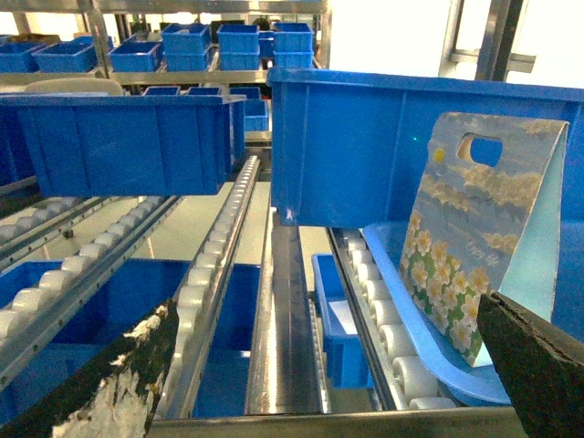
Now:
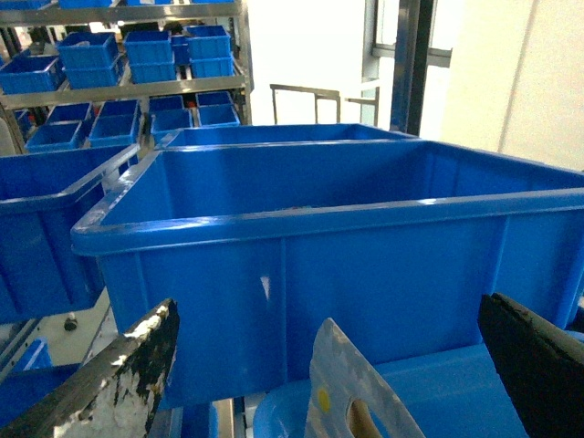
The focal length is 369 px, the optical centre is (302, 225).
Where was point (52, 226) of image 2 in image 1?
[201, 122]
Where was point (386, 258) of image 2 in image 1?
hidden
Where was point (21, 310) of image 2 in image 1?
[167, 185]
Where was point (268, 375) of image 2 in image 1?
[372, 210]
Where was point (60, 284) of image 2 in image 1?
[197, 171]
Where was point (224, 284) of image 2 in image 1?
[358, 124]
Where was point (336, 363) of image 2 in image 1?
[451, 126]
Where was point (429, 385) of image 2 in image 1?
hidden
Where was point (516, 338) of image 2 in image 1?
on the gripper
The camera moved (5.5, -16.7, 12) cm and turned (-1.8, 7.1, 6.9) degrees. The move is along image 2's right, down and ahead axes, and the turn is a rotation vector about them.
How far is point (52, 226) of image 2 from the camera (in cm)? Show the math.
Same point in image 1: (201, 122)
Lens distortion: small
Without the rotation = (201, 122) rotated by (1.8, -7.1, -6.9) degrees = (135, 121)
Disparity in y = 121 - 226 = -105 px
Pixels from centre = 121 - 225 = -104 px
Depth = (focal length * move down - pixels from centre * move ahead) / disparity = (369 * (-16.7) - (-104) * 12) / (-105) = (-6162.3 - (-1248)) / (-105) = -4914.3 / (-105) = 46.8 cm
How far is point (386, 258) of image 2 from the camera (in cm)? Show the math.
Same point in image 1: hidden, so can't triangulate
Depth: about 29.8 cm
